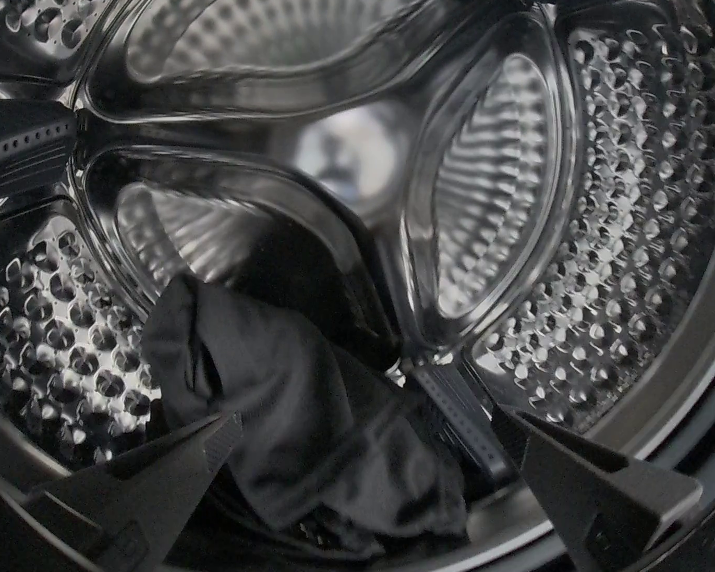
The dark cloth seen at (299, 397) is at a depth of 5 inches.
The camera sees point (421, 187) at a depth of 8 inches.
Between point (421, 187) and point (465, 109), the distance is 3 inches.
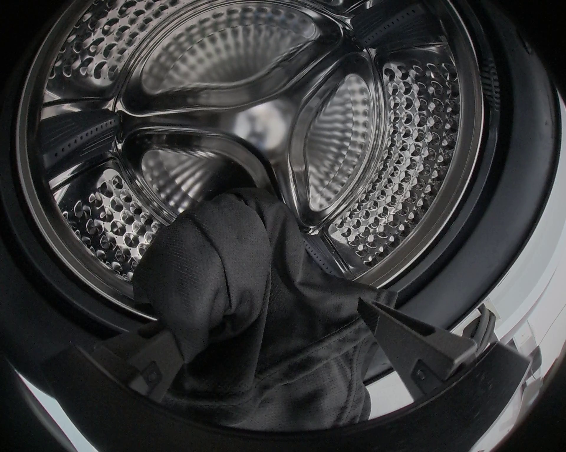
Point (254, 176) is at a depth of 10 inches.
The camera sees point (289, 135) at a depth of 8 inches.
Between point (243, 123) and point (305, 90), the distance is 4 inches.
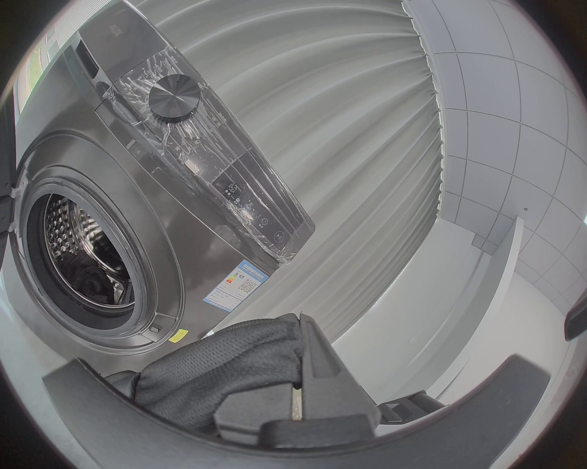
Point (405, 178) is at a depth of 43 inches.
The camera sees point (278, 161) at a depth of 25 inches.
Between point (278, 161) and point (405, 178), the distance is 43 inches.
